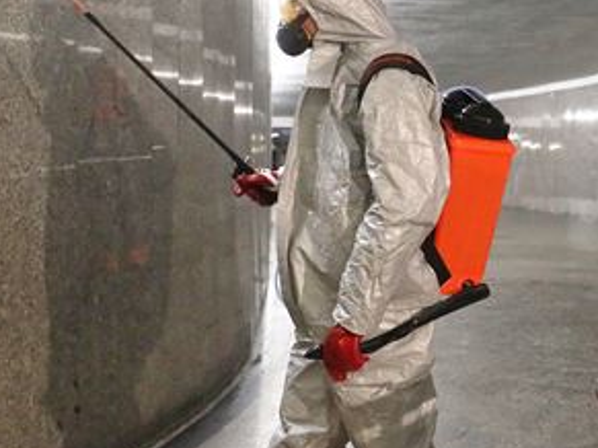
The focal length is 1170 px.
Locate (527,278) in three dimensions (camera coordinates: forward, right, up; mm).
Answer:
(11032, 2180, -520)

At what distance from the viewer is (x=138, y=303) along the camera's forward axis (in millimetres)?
4736

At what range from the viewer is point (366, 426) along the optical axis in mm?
3023

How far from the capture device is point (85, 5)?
4.29 metres

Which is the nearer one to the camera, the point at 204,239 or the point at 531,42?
the point at 204,239

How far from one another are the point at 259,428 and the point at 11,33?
2.25 meters

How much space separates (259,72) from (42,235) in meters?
4.46

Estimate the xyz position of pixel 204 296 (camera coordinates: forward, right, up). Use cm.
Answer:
(563, -44, -35)

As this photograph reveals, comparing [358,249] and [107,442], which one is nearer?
[358,249]

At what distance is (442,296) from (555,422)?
2.45m

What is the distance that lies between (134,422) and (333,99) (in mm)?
2142

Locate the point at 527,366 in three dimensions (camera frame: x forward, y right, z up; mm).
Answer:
(6610, 1308, -820)

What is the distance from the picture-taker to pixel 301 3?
3106 millimetres

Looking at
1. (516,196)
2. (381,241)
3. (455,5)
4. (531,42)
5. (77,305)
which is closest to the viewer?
(381,241)

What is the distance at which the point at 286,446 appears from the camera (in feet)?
10.3

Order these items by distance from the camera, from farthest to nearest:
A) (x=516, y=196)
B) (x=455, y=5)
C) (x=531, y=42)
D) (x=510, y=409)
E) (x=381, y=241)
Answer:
(x=516, y=196)
(x=531, y=42)
(x=455, y=5)
(x=510, y=409)
(x=381, y=241)

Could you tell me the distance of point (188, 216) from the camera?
535 centimetres

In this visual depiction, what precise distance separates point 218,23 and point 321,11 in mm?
2959

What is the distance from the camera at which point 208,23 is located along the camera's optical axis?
575 centimetres

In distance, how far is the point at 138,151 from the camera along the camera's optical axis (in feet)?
15.6

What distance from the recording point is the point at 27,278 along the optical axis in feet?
12.8

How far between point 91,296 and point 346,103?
1.61 metres

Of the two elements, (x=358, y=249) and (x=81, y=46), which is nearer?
(x=358, y=249)
